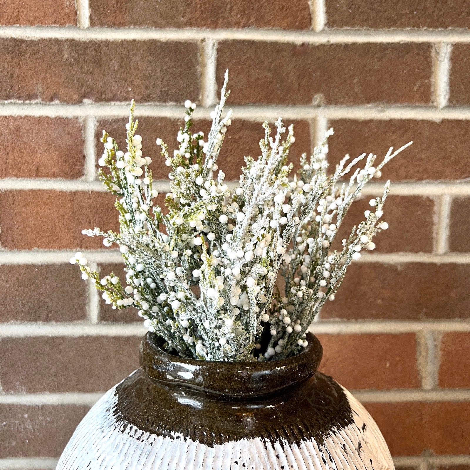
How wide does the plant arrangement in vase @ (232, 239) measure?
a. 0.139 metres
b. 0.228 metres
b.
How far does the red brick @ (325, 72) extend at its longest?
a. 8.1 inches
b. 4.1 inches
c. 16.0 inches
a.
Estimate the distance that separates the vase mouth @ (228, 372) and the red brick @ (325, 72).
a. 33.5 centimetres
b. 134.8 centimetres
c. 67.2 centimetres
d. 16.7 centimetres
a.
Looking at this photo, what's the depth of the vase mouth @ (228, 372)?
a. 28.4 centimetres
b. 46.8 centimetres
b.
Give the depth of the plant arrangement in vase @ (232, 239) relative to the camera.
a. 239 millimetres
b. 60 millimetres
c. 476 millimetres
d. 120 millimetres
c.
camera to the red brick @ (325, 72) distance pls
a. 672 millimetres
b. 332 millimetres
a.
